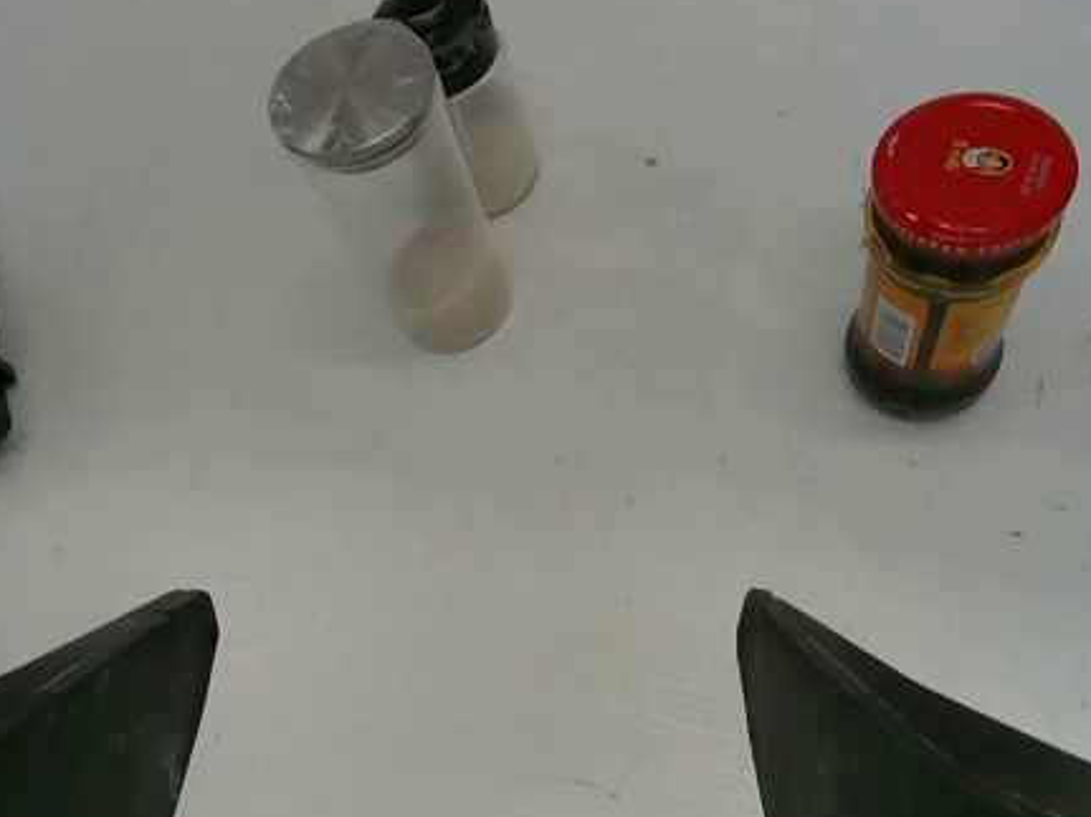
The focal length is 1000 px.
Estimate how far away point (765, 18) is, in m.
0.56
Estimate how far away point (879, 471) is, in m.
0.44
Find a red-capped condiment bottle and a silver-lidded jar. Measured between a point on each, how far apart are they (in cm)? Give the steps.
Red-capped condiment bottle: at (973, 185), depth ≈ 33.1 cm
Silver-lidded jar: at (358, 110), depth ≈ 38.2 cm
Gap in the image plane ≈ 22.0 cm
Depth gap = 38.2 − 33.1 = 5.1 cm
Total distance = √(gap in the image plane² + depth gap²) = √(22.0² + 5.1²) = 22.6 cm
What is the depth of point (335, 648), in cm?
46.3
